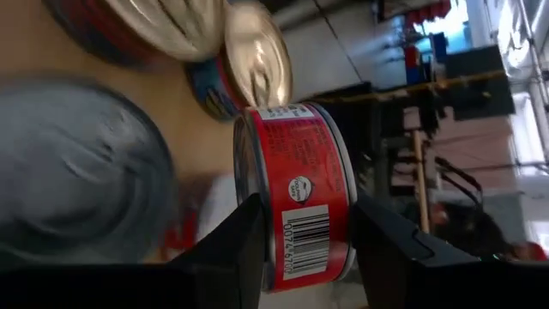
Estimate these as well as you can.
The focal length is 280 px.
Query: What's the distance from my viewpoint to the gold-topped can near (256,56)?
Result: 8.0 in
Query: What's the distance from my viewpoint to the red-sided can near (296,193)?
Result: 3.5 in
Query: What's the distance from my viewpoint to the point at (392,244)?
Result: 2.6 in
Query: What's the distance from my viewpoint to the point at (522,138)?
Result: 105.3 in
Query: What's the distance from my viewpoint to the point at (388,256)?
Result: 2.8 in
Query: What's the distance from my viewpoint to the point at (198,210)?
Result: 6.2 in
